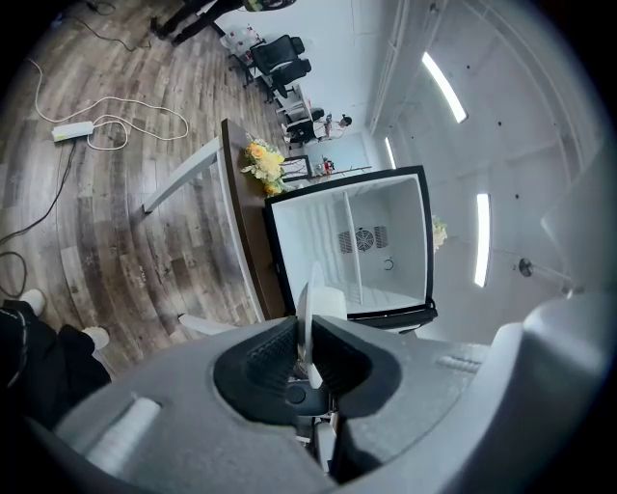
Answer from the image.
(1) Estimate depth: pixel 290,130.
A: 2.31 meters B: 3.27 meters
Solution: B: 3.27 meters
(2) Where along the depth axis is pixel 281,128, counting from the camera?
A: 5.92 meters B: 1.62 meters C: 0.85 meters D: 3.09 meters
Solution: D: 3.09 meters
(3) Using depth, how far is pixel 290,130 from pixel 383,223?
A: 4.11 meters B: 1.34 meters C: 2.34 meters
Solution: A: 4.11 meters
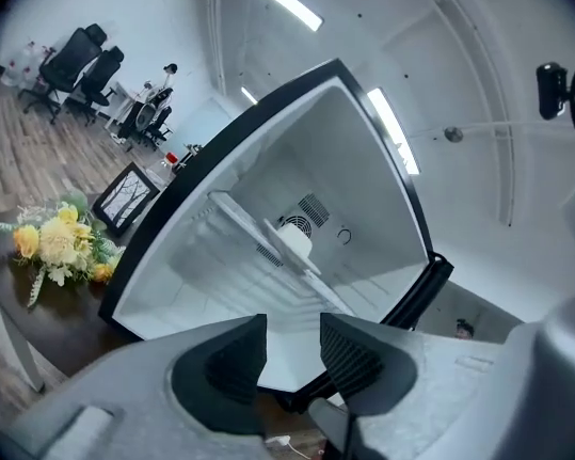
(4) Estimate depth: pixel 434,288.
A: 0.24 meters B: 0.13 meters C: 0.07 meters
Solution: A: 0.24 meters
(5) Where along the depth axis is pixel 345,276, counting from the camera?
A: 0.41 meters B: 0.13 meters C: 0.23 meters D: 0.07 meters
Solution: A: 0.41 meters
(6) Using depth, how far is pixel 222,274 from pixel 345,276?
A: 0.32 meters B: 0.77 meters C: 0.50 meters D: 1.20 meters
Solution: A: 0.32 meters
